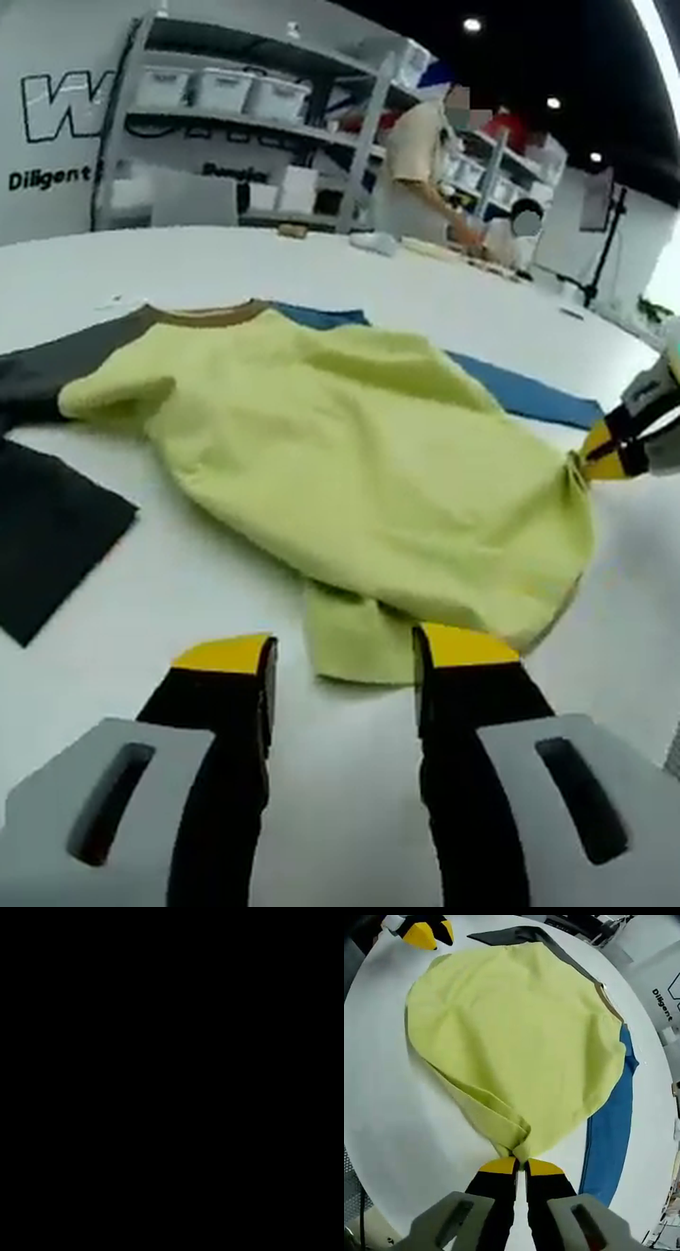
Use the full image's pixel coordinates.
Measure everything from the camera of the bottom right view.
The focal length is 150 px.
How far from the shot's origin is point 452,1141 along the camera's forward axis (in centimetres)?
10.3

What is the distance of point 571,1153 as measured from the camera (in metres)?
0.14

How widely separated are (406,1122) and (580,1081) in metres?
0.18

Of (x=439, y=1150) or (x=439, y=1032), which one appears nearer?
(x=439, y=1150)

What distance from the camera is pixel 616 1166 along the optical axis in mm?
160

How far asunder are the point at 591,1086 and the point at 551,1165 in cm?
11.4

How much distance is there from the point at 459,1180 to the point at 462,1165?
0.048ft

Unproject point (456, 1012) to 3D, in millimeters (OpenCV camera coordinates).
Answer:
(-54, -69, 126)

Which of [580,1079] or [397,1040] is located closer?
[397,1040]

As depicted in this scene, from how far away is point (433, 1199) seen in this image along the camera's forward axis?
0.270 ft

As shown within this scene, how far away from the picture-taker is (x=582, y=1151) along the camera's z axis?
0.471 ft

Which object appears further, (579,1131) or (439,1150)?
(579,1131)

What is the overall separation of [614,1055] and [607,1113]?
77 mm

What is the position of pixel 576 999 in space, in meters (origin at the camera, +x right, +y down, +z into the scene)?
(0.104, -0.140, 0.201)

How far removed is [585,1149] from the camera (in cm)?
14.6

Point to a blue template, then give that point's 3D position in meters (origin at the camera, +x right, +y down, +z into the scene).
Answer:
(611,1132), at (0.137, 0.068, 0.166)

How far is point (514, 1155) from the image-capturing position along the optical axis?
11.6 cm

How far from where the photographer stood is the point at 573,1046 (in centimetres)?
16.9
